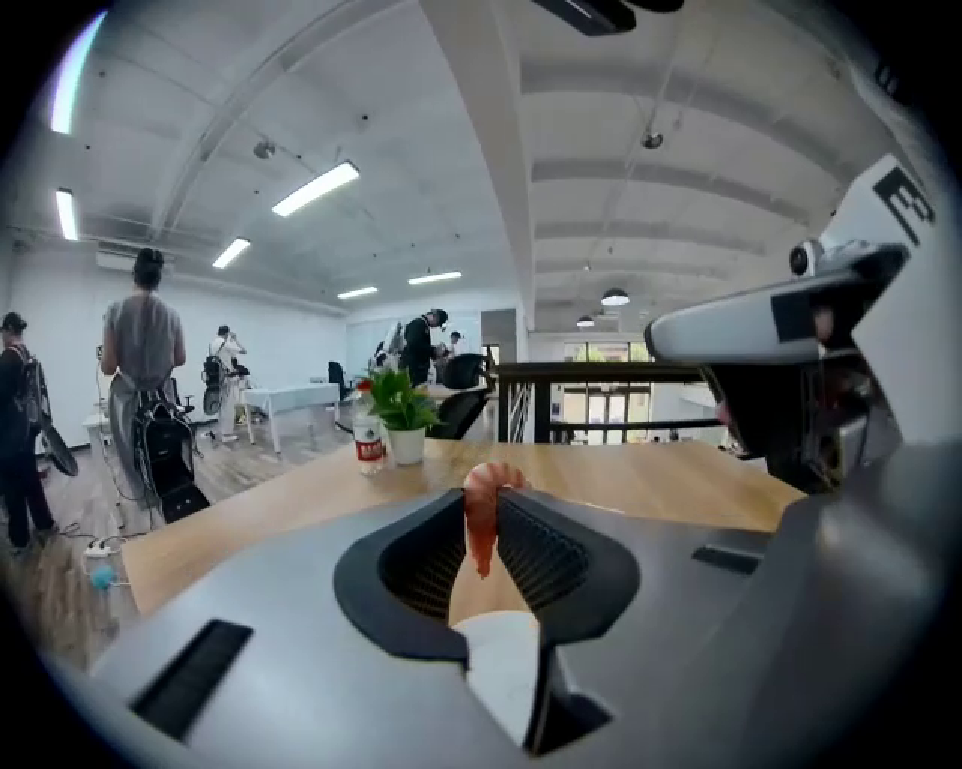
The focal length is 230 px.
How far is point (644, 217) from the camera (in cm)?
317.2
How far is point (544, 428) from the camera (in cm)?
83.1
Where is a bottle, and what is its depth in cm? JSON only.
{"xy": [369, 445], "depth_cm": 48.5}
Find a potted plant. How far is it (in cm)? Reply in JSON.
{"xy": [402, 407], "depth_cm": 53.2}
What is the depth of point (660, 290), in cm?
593.8
